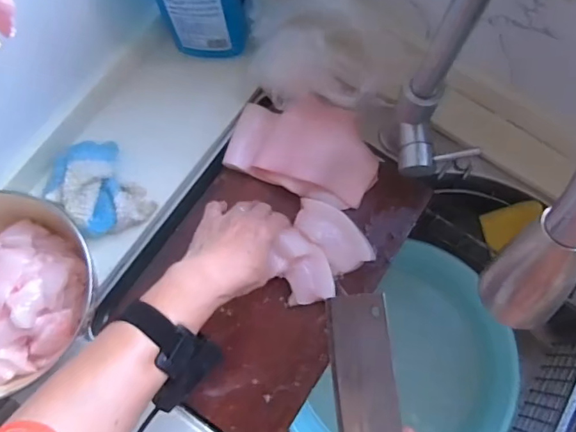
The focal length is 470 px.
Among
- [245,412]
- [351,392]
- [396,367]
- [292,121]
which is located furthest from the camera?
[396,367]

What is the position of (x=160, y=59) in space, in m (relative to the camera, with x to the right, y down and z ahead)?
(-0.163, -0.202, 0.612)

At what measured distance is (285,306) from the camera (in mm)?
556

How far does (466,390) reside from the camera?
0.641m

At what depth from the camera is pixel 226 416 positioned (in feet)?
1.747

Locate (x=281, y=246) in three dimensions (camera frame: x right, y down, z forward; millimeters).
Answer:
(-6, 33, 524)

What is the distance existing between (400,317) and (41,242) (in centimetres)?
48.7

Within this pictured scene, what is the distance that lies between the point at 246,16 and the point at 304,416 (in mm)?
526

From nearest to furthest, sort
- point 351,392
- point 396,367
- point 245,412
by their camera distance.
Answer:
point 351,392, point 245,412, point 396,367

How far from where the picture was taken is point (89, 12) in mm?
528

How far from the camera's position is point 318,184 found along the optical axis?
1.872ft

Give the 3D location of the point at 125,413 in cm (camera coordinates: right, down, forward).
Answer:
(-11.3, 13.9, 34.2)

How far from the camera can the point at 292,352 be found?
0.568 metres

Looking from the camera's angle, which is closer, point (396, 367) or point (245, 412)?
point (245, 412)

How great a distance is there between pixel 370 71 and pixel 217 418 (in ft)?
1.388

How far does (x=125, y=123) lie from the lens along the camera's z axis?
0.618m

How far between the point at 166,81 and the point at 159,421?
0.408 meters

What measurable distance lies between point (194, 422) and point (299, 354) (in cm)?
13.6

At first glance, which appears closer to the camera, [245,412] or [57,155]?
[245,412]

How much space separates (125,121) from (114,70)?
0.210ft

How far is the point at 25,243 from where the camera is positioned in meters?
0.521

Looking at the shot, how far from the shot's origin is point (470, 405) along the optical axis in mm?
634

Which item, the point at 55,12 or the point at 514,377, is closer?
the point at 55,12
